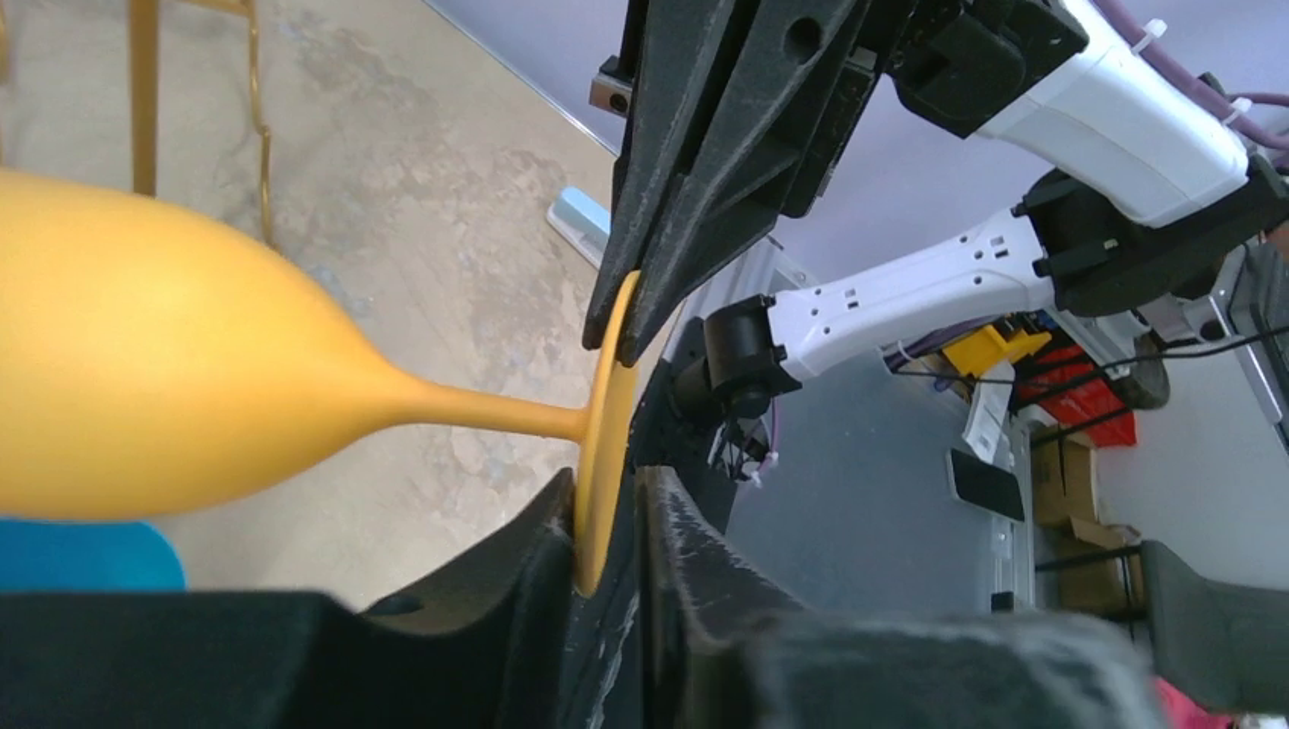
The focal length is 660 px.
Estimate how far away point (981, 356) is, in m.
0.887
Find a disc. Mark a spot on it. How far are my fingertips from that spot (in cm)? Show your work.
Where the fingertips would meet: at (620, 481), depth ≈ 14.8 cm
Disc: at (610, 406), depth ≈ 14.1 cm
Ahead = object depth − fingertip depth = 14.1 − 14.8 = -0.7 cm
Right of the fingertips ≈ -0.2 cm
Down from the fingertips ≈ -1.7 cm
Total distance = √(ahead² + right² + down²) = √((-0.7)² + (-0.2)² + (-1.7)²) = 1.8 cm
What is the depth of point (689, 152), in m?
0.151
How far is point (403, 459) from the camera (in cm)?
48.2
